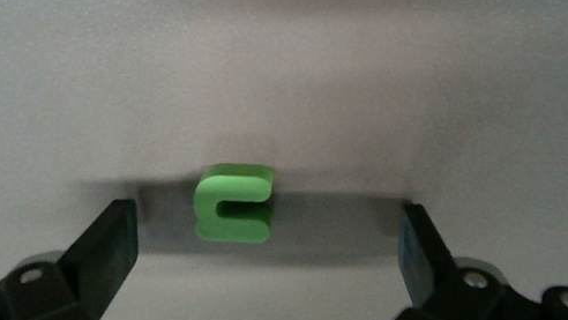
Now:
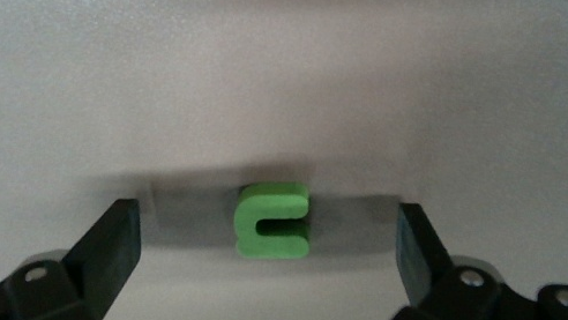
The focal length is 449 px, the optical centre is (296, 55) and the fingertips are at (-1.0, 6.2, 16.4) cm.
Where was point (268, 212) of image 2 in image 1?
[229, 193]
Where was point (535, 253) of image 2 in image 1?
[503, 253]
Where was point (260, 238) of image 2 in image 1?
[220, 220]
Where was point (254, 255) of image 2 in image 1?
[213, 238]
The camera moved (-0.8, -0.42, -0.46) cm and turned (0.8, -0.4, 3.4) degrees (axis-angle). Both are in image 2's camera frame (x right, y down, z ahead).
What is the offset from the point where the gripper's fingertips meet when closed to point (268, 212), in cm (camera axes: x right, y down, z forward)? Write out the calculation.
Same point in image 1: (229, 193)
Lens distortion: small
Without the rotation = (229, 193) rotated by (-0.8, 0.4, -3.4) degrees = (240, 203)
Parallax in x = 240 − 268 = -28 px
Pixels from centre = 240 − 296 = -56 px
Depth = (focal length × move right − pixels from centre × move ahead) / parallax = (449 × (-0.8) − (-56) × (-0.46)) / (-28) = (-359.2 − 25.76) / (-28) = -384.96 / (-28) = 13.7 cm
Right of the camera = (x − centre x) × depth / focal length = (268 − 296) × 13.7 / 449 = -0.9 cm
Down from the camera = (y − centre y) × depth / focal length = (212 − 55) × 13.7 / 449 = 4.8 cm
From the fingertips = (right, down, depth) − fingertips = (-0.9, 4.8, 13.7) − (-1.0, 6.2, 16.4) = (0.1, -1.4, -2.7) cm
Between the fingers? maybe
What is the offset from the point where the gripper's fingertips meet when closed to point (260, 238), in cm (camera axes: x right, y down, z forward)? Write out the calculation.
Same point in image 1: (220, 220)
Lens distortion: small
Without the rotation = (220, 220) rotated by (-0.8, 0.4, -3.4) degrees = (233, 231)
Parallax in x = 233 − 260 = -27 px
Pixels from centre = 233 − 296 = -63 px
Depth = (focal length × move right − pixels from centre × move ahead) / parallax = (449 × (-0.8) − (-63) × (-0.46)) / (-27) = (-359.2 − 28.98) / (-27) = -388.18 / (-27) = 14.4 cm
Right of the camera = (x − centre x) × depth / focal length = (260 − 296) × 14.4 / 449 = -1.2 cm
Down from the camera = (y − centre y) × depth / focal length = (238 − 55) × 14.4 / 449 = 5.9 cm
From the fingertips = (right, down, depth) − fingertips = (-1.2, 5.9, 14.4) − (-1.0, 6.2, 16.4) = (-0.2, -0.3, -2.0) cm
Between the fingers? yes
